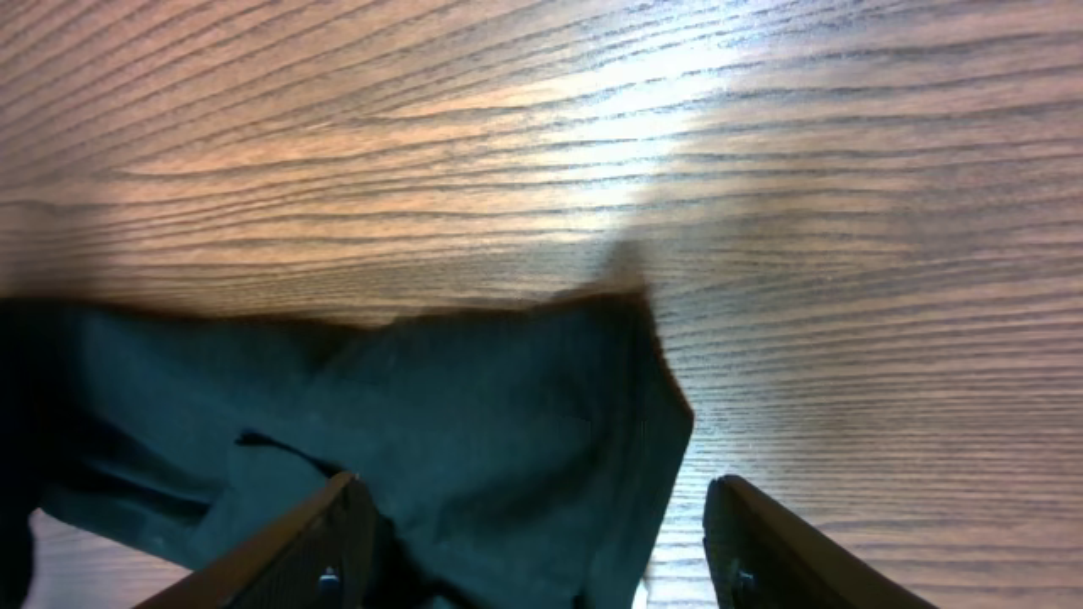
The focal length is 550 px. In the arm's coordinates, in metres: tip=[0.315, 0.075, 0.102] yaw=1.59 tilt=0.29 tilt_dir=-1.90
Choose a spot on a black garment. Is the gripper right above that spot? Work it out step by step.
Black garment: at (505, 420)
Spot straight below the gripper: (618, 315)
Gap right in the picture ≈ -0.033 m
Gap up in the picture ≈ -0.034 m
Picture right, in the arm's axes = (cos(yaw), sin(yaw)) = (cos(1.59), sin(1.59)) = (-0.019, 1.000)
Picture up, in the arm's axes = (-sin(yaw), cos(yaw)) = (-1.000, -0.019)
Move = gap right × picture right + gap up × picture up = -0.033 × (-0.019, 1.000) + (-0.034) × (-1.000, -0.019) = (0.035, -0.032) m
New position = tip + move = (0.315, 0.075) + (0.035, -0.032) = (0.350, 0.043) m
Distance to move = √(0.035² + (-0.032)²) = 0.047 m
Lined up (within 0.02 m)? 0.047 ≥ 0.02, so no
